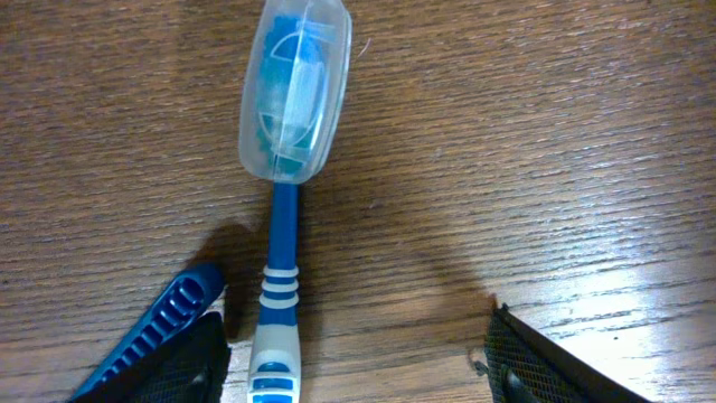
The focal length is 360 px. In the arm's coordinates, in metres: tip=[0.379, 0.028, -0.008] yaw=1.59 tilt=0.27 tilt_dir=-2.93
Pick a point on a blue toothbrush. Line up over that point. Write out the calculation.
Blue toothbrush: at (281, 258)
Where the gripper would land: (355, 324)
Offset right in the image ≈ -0.018 m
Offset up in the image ≈ 0.021 m
Image right, in the arm's axes = (cos(yaw), sin(yaw)) = (cos(1.59), sin(1.59)) = (-0.019, 1.000)
Image up, in the arm's axes = (-sin(yaw), cos(yaw)) = (-1.000, -0.019)
Move = offset right × image right + offset up × image up = -0.018 × (-0.019, 1.000) + 0.021 × (-1.000, -0.019) = (-0.021, -0.018) m
Goal = tip + move = (0.379, 0.028) + (-0.021, -0.018) = (0.358, 0.010) m
Distance to move = √((-0.021)² + (-0.018)²) = 0.028 m
Lined up before moving (within 0.02 m)? 0.028 ≥ 0.02, so no
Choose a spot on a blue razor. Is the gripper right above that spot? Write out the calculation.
Blue razor: at (151, 329)
Where the gripper would land: (355, 324)
Offset right in the image ≈ -0.055 m
Offset up in the image ≈ -0.002 m
Image right, in the arm's axes = (cos(yaw), sin(yaw)) = (cos(1.59), sin(1.59)) = (-0.019, 1.000)
Image up, in the arm's axes = (-sin(yaw), cos(yaw)) = (-1.000, -0.019)
Move = offset right × image right + offset up × image up = -0.055 × (-0.019, 1.000) + (-0.002) × (-1.000, -0.019) = (0.003, -0.055) m
Goal = tip + move = (0.379, 0.028) + (0.003, -0.055) = (0.382, -0.027) m
Distance to move = √(0.003² + (-0.055)²) = 0.055 m
Lined up (within 0.02 m)? 0.055 ≥ 0.02, so no
